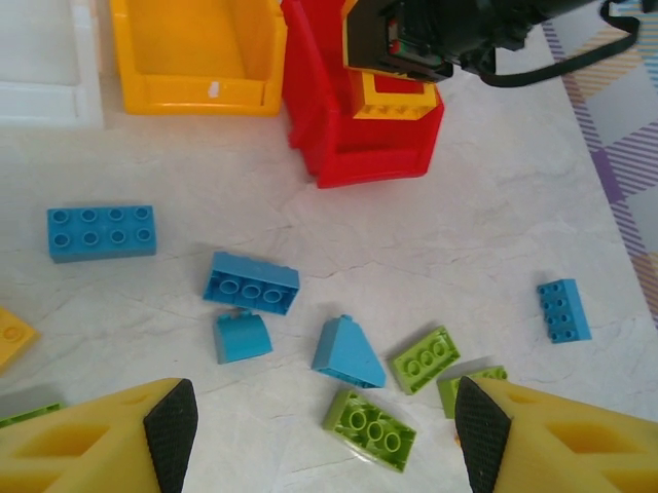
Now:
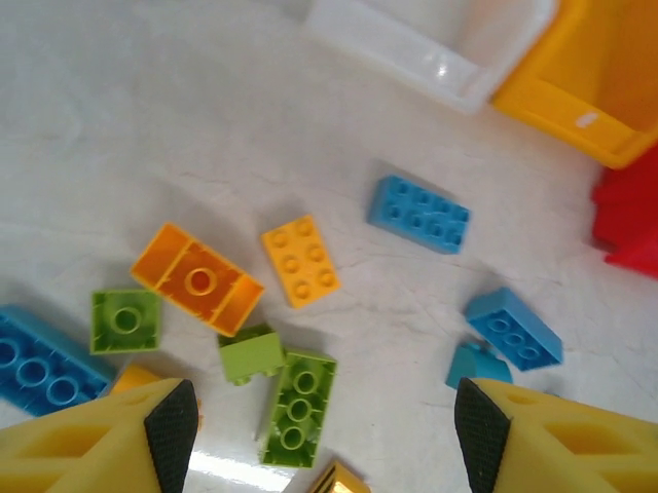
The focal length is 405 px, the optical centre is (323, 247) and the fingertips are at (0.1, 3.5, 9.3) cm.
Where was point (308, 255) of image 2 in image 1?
out of view
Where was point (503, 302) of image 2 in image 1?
[214, 265]
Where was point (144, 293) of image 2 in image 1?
out of view
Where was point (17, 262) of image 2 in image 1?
out of view
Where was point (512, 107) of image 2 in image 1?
[141, 106]
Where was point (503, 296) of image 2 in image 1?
[215, 260]
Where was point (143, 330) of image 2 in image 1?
out of view
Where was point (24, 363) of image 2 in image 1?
out of view
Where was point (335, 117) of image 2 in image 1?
out of view
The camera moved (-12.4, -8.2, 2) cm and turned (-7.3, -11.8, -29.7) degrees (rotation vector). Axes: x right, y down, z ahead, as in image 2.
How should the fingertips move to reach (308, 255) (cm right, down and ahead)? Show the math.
Match in image 1: out of view, so can't triangulate
Depth by eye ~ 23.4 cm
Right of the camera = (x - centre x) * depth / focal length = (308 - 323) * 23.4 / 405 = -0.9 cm
Down from the camera = (y - centre y) * depth / focal length = (255 - 247) * 23.4 / 405 = 0.5 cm
From the fingertips = (right, down, depth) - fingertips = (-0.9, 0.5, 23.4) - (0.1, 3.5, 9.3) = (-1.0, -3.0, 14.1) cm
Would closing now pinch that exact spot? no
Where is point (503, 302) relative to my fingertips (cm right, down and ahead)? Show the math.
Match in image 1: (214, 265)
Lens distortion: small
Without the rotation = (214, 265) rotated by (7.3, 11.8, 29.7) degrees = (314, 181)
Parallax in x = 314 - 503 = -189 px
Pixels from centre = 314 - 323 = -9 px
Depth = (focal length * move right - pixels from centre * move ahead) / parallax = (405 * (-12.4) - (-9) * 2) / (-189) = (-5022 - (-18)) / (-189) = -5004 / (-189) = 26.5 cm
Right of the camera = (x - centre x) * depth / focal length = (503 - 323) * 26.5 / 405 = 11.8 cm
Down from the camera = (y - centre y) * depth / focal length = (302 - 247) * 26.5 / 405 = 3.6 cm
From the fingertips = (right, down, depth) - fingertips = (11.8, 3.6, 26.5) - (0.1, 3.5, 9.3) = (11.7, 0.1, 17.2) cm
Would closing now pinch that exact spot? no
